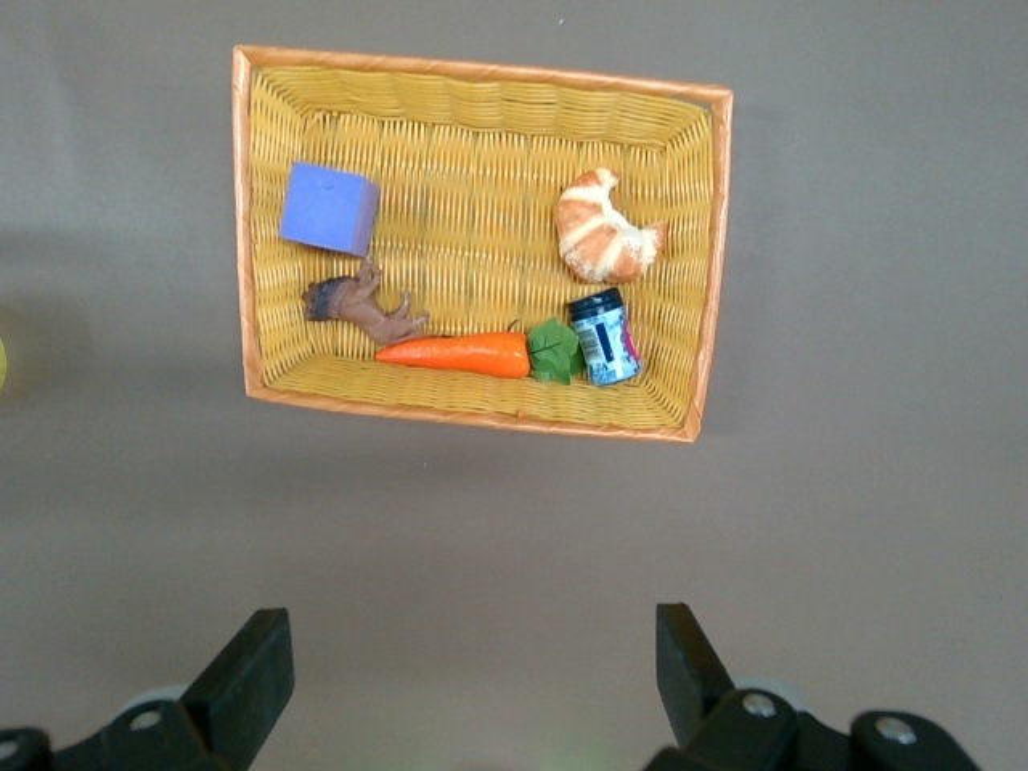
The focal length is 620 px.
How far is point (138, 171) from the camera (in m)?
0.57
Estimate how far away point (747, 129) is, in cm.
54.3
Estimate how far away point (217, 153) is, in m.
0.56
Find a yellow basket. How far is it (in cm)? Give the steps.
Pixel: (469, 145)
Opposite edges: (238, 226), (722, 264)
Span in pixels = √((722 − 238)² + (264 − 226)²) = 485 px
True span ≈ 39.3 cm
Depth = focal length × true span ÷ span in pixels = 620 × 39.3 ÷ 485 = 50.2 cm
